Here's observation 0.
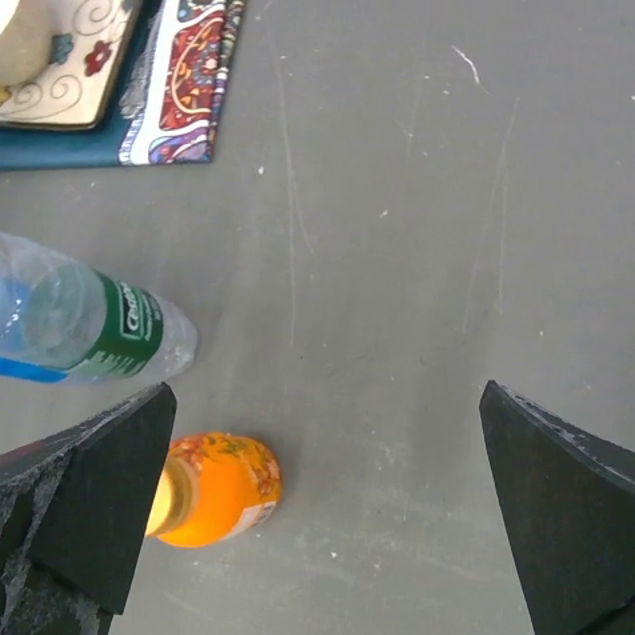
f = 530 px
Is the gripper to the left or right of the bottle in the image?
right
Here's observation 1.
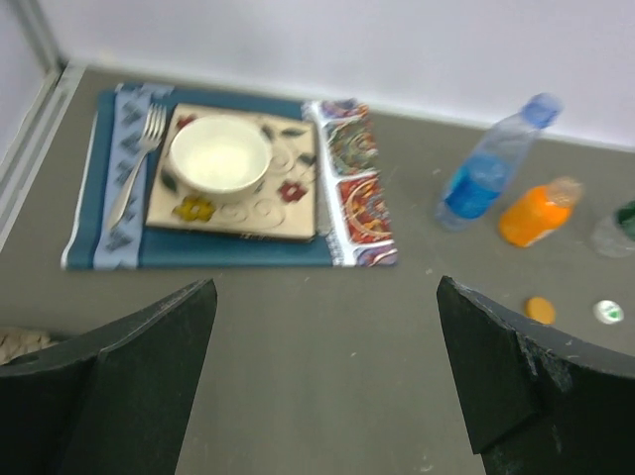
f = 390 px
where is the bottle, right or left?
right
